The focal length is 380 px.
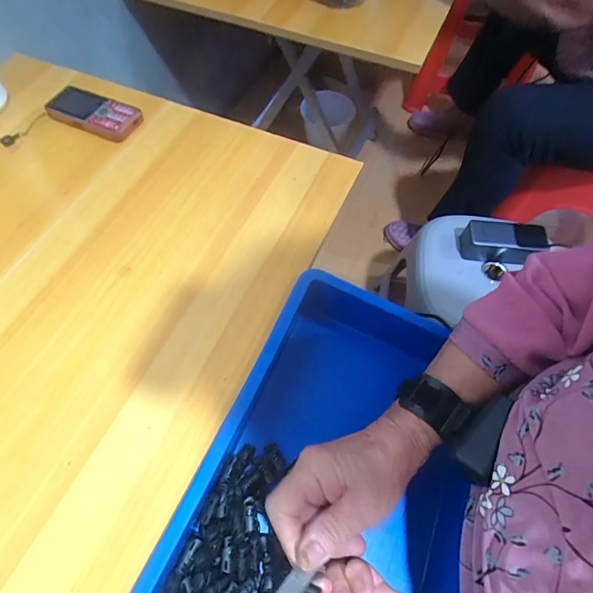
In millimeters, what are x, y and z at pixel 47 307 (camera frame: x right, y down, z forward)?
(-260, 12, 394)

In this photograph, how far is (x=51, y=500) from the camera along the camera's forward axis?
31.5 centimetres

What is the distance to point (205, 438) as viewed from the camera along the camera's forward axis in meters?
0.340

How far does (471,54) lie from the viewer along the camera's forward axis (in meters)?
1.021

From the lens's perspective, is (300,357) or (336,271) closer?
(300,357)

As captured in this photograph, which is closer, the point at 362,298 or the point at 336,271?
the point at 362,298

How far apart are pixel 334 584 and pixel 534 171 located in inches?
34.42

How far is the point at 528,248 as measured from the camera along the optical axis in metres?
0.648

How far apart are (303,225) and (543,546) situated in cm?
35.9

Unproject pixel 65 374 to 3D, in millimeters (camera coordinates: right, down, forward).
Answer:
(-221, 74, 362)

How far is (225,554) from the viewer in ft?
1.065

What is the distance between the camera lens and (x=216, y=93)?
124.1cm

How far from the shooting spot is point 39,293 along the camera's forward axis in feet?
1.320

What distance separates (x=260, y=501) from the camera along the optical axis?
0.354m

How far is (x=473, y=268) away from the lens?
0.691 m

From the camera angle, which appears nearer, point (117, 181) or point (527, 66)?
point (117, 181)

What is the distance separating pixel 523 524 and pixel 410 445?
8.5 centimetres

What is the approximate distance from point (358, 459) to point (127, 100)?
57.4cm

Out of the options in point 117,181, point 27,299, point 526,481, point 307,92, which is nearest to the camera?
point 526,481

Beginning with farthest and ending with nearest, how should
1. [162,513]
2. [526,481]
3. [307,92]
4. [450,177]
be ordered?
[450,177], [307,92], [162,513], [526,481]

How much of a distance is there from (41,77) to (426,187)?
1074mm

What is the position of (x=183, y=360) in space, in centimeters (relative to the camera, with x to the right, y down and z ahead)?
(-11.0, 6.3, 37.0)

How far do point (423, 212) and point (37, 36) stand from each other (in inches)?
45.26
